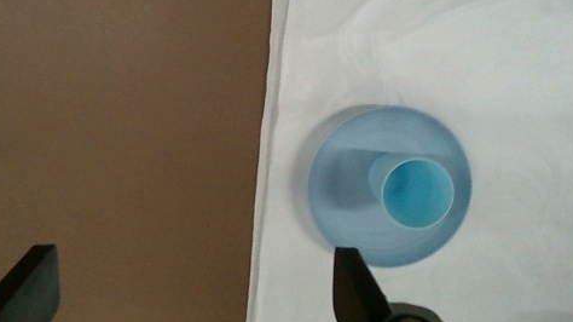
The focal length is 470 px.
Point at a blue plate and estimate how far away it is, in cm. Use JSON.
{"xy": [351, 218], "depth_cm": 57.3}
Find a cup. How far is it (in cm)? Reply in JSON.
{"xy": [412, 185], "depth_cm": 54.0}
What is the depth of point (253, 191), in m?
0.577
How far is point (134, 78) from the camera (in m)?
0.567
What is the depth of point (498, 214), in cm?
57.8
